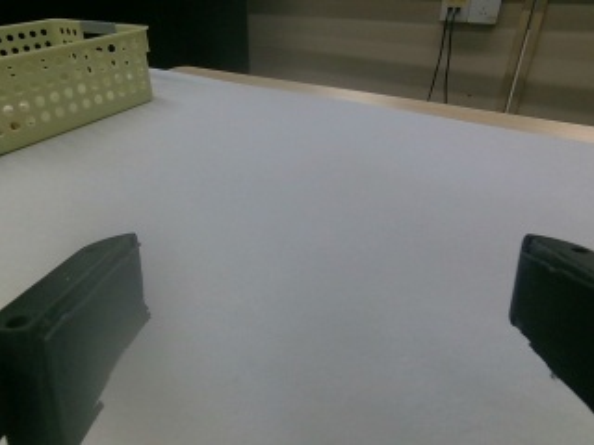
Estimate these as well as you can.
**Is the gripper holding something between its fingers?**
No, nothing is held

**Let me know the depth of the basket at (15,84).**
35.6 cm or so.

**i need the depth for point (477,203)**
Approximately 28.1 cm.

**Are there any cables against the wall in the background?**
Yes, dark cables hang down from a socket on the wall.

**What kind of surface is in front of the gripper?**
A plain white tabletop

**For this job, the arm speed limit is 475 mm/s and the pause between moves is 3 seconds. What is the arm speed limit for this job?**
The arm speed limit is 475 mm/s.

